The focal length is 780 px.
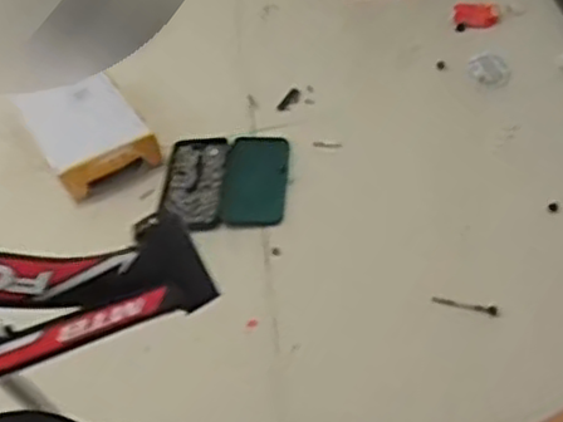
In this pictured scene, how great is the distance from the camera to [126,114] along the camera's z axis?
181.3 centimetres

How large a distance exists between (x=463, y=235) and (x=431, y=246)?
0.209ft

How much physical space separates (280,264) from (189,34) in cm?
65.1

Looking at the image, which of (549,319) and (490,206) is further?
(490,206)

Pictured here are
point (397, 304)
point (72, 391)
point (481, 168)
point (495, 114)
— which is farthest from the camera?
point (495, 114)

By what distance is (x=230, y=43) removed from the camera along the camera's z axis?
6.071 feet

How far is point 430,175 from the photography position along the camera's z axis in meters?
1.569

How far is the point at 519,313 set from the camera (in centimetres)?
128.4

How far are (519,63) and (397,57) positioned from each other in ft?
0.948

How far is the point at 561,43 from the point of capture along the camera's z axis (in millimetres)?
1738

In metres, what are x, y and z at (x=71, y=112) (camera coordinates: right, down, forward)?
(-0.452, -0.216, 1.843)

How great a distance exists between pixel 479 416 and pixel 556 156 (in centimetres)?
57.4

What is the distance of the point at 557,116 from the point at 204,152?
747 mm

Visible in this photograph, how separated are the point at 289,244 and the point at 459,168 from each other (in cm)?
36.3

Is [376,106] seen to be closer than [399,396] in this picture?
No

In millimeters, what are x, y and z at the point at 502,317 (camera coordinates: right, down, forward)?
(370, 180, 1283)

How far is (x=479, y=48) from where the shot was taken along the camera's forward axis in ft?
5.846

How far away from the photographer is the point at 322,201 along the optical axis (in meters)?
1.555

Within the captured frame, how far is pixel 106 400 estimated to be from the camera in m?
1.243

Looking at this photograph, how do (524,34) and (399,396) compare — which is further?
(524,34)

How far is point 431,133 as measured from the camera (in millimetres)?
1648

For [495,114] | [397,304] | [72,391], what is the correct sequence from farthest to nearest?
1. [495,114]
2. [397,304]
3. [72,391]

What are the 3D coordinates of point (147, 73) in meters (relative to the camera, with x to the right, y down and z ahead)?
(-0.272, -0.287, 1.723)
